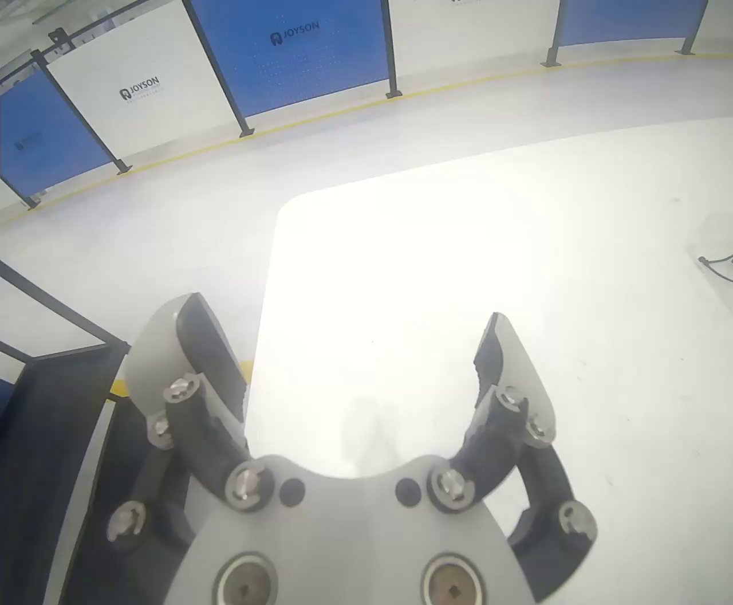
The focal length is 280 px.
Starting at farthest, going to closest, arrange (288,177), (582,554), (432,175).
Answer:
(288,177)
(432,175)
(582,554)

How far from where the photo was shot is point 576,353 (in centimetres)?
22.9

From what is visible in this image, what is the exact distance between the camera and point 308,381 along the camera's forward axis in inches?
10.42

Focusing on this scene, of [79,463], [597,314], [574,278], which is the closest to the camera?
[597,314]

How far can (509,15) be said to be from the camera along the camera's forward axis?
2.053 meters

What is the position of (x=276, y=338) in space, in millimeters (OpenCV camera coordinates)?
(-88, 40, 303)

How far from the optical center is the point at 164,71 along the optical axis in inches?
82.28

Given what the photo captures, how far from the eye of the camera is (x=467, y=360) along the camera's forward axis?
247mm

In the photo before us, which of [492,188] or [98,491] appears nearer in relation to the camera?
[492,188]

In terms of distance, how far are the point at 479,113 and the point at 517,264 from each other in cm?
228.1

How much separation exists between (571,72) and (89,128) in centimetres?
436.6

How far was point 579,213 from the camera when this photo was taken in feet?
1.049

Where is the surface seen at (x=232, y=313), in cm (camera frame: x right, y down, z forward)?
(-60.7, 5.3, 134.0)

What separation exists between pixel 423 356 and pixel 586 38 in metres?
3.649

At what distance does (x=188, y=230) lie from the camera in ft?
6.079

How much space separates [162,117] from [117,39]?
62.3 cm

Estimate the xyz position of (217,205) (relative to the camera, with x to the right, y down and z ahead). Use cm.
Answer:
(-100.4, -70.3, 196.1)

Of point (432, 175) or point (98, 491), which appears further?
point (98, 491)

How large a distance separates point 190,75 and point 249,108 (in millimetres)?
509

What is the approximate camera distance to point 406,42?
2200 millimetres

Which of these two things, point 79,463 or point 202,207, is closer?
point 79,463

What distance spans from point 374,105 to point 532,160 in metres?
2.606

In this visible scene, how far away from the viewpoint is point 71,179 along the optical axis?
105.70 inches
